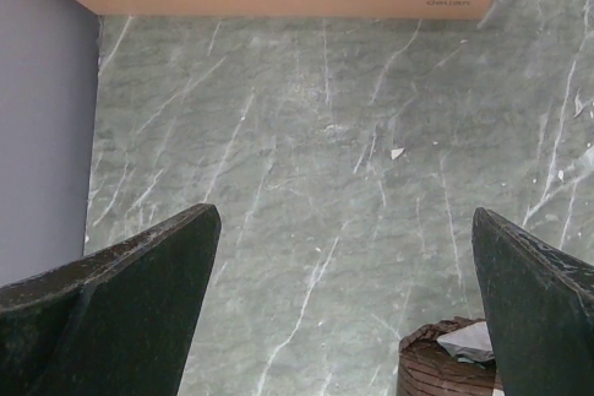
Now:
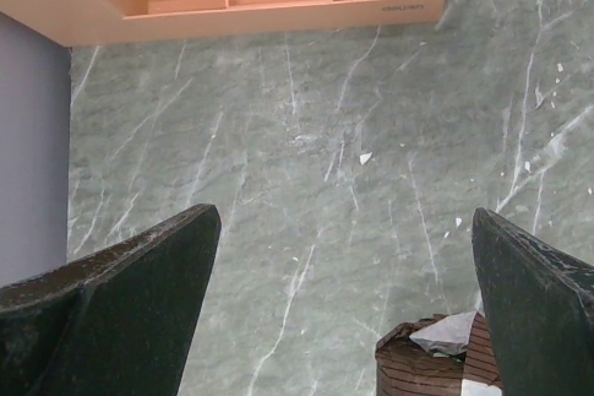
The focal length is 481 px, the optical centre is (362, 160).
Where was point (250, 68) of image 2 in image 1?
[285, 51]
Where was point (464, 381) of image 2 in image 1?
[495, 391]
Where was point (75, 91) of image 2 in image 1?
[104, 60]
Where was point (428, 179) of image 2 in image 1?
[458, 180]
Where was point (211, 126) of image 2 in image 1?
[241, 108]
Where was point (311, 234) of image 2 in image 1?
[336, 226]
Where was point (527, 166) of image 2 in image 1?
[560, 174]
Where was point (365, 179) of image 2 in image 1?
[395, 175]
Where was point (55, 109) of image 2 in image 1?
[83, 78]
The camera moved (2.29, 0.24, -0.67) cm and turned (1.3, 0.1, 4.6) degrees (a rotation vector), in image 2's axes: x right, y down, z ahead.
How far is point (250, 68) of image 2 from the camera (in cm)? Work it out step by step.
Same point in image 1: (285, 51)
Lens distortion: small
Corrected for the turn = (285, 51) rotated by (-1.3, -0.1, -4.6) degrees = (276, 69)
Shift in x = 276 - 250 = 26 px
Pixels from centre = 276 - 362 = -86 px
Depth = (focal length * move right - pixels from centre * move ahead) / shift = (481 * 2.29 - (-86) * (-0.67)) / 26 = (1101.49 - 57.62) / 26 = 1043.87 / 26 = 40.1 cm
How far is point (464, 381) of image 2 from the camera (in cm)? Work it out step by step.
Same point in image 1: (495, 391)
Lens distortion: small
Corrected for the turn = (495, 391) rotated by (-1.3, -0.1, -4.6) degrees = (514, 393)
Shift in x = 514 - 464 = 50 px
Pixels from centre = 514 - 362 = 152 px
Depth = (focal length * move right - pixels from centre * move ahead) / shift = (481 * 2.29 - 152 * (-0.67)) / 50 = (1101.49 - (-101.84)) / 50 = 1203.33 / 50 = 24.1 cm
